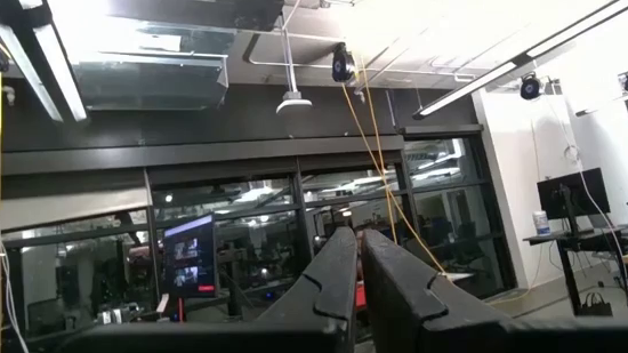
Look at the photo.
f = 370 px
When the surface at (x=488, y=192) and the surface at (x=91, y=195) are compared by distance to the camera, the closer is the surface at (x=91, y=195).
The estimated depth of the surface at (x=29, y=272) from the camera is 3.11 m.
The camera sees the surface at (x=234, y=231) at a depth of 3.81 m.
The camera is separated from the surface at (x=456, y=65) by 4.55 m.
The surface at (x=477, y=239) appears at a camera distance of 5.17 m.
